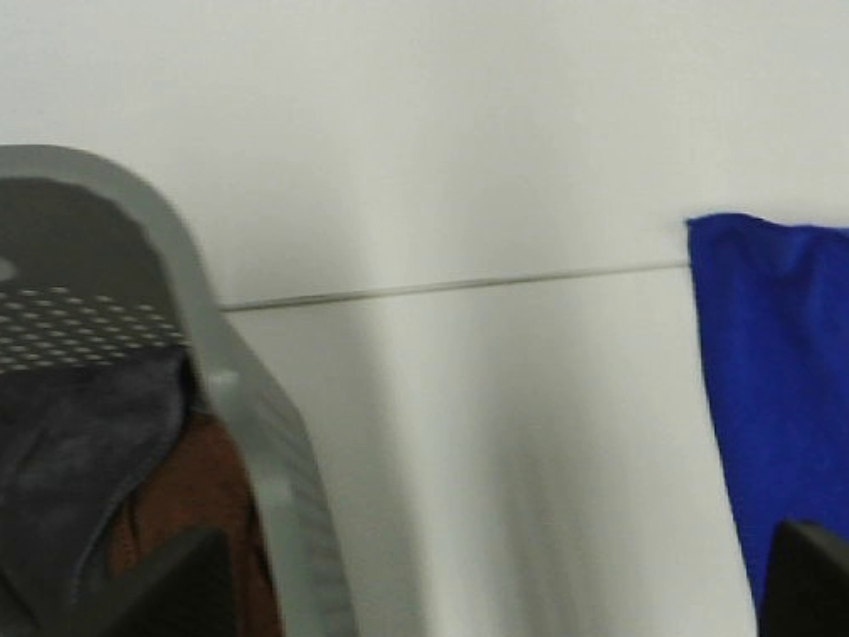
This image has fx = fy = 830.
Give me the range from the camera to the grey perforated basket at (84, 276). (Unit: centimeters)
26.9
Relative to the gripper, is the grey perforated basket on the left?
yes
